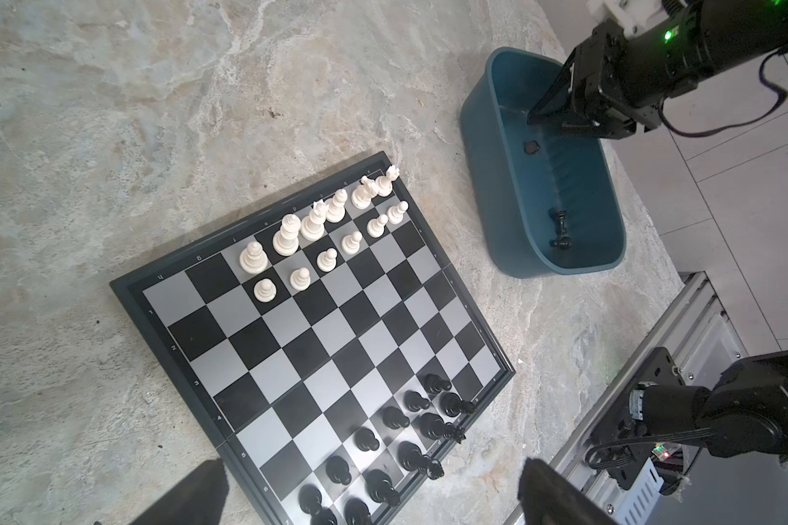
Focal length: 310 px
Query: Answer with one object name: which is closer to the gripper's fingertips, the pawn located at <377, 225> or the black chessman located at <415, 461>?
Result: black chessman
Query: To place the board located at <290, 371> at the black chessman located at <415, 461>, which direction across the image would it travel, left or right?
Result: right
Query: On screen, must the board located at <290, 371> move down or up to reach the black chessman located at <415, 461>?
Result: down
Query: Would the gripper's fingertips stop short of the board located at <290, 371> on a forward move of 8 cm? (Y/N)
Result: Y
